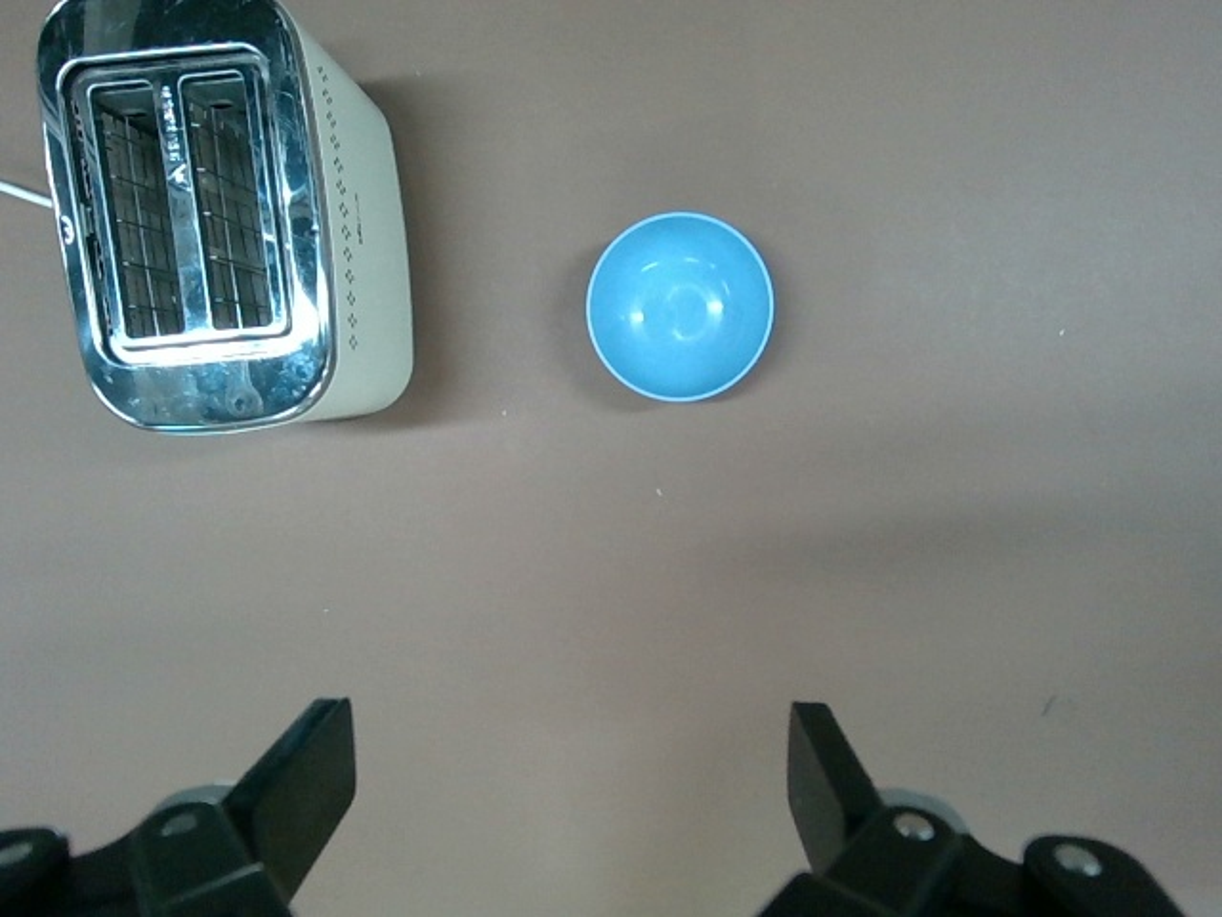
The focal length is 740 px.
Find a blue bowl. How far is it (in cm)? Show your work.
Pixel: (680, 287)
Opposite edges: (679, 213), (679, 400)
Apparent size = 400 - 213 = 187 px
Real size ≈ 13.6 cm
Distance = focal length × real size / apparent size = 740 × 13.6 / 187 = 53.8 cm
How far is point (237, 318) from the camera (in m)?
0.427
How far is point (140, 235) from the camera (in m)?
0.438
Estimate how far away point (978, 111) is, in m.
0.560
